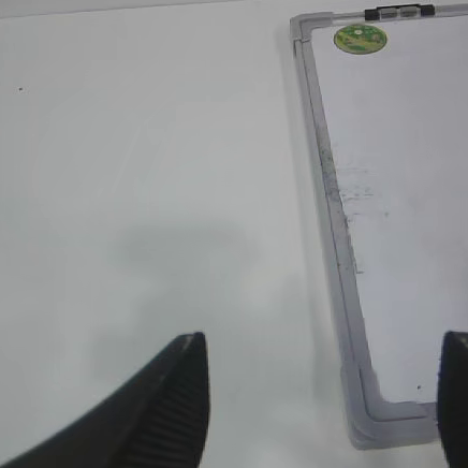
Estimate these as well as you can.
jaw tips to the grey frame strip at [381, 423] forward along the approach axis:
14 centimeters
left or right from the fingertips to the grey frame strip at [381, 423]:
right
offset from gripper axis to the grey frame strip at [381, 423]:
right 4 centimeters, then down 14 centimeters
